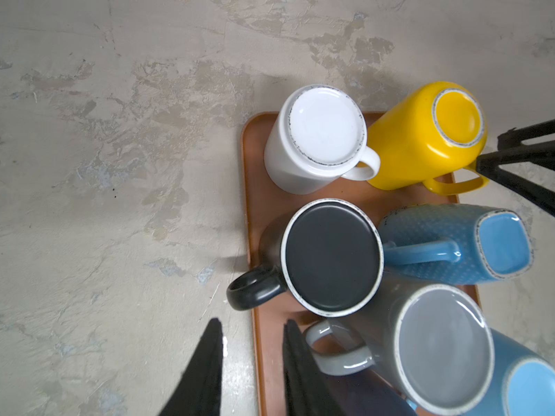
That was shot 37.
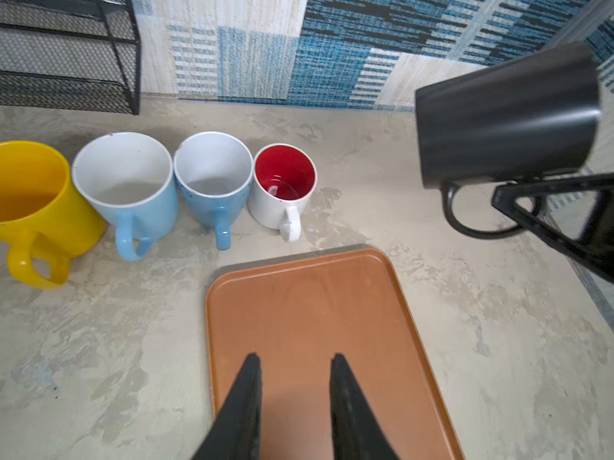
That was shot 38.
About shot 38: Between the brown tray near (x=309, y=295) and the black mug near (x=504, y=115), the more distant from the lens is the brown tray.
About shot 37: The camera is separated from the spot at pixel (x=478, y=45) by 37 centimetres.
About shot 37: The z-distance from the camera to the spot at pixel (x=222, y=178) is 26 centimetres.
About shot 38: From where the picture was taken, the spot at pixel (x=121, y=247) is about 23 centimetres away.
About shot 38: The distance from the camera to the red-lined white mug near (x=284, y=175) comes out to 37 centimetres.
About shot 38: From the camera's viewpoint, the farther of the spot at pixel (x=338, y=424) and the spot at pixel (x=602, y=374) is the spot at pixel (x=602, y=374).
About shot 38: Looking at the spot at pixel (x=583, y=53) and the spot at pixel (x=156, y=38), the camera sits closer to the spot at pixel (x=583, y=53).
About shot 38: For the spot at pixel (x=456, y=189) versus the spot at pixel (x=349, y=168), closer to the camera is the spot at pixel (x=456, y=189).
